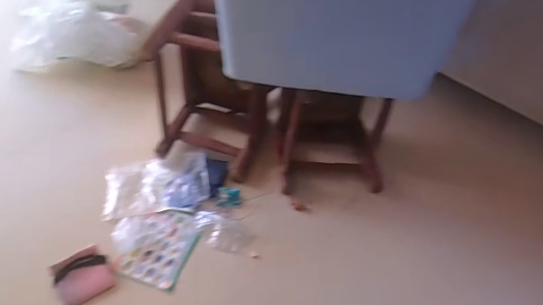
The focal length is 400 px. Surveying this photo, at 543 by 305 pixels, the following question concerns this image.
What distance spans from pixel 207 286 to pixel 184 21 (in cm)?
65.0

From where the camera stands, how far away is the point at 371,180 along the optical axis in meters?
1.135

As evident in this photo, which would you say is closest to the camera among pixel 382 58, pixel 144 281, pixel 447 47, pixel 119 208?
pixel 447 47

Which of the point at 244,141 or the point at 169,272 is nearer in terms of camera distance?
the point at 169,272

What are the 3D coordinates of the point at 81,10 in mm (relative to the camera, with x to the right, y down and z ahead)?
(-613, -457, 1273)

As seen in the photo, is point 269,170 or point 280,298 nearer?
point 280,298

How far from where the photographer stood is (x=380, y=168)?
112.6 cm

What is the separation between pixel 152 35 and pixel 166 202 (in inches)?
17.02

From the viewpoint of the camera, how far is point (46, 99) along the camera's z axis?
134.8cm

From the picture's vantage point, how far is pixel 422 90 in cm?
76.9

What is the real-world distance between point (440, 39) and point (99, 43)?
107.3 cm

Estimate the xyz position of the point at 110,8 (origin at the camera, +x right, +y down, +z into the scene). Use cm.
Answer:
(-62.4, -56.1, 153.5)

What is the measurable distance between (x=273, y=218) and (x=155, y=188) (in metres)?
0.335

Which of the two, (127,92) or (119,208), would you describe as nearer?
(119,208)

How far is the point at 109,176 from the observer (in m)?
1.117

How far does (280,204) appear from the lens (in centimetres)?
105.3

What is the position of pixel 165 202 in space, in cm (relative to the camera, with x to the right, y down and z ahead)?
(-28.4, 13.5, 106.0)

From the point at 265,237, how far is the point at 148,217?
0.309 meters

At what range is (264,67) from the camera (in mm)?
856

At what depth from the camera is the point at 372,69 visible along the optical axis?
80.5 centimetres

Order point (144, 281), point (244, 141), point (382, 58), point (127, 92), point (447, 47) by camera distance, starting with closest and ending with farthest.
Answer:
point (447, 47) < point (382, 58) < point (144, 281) < point (244, 141) < point (127, 92)

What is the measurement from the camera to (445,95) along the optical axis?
1.155 meters

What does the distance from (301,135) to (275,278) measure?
1.856 feet
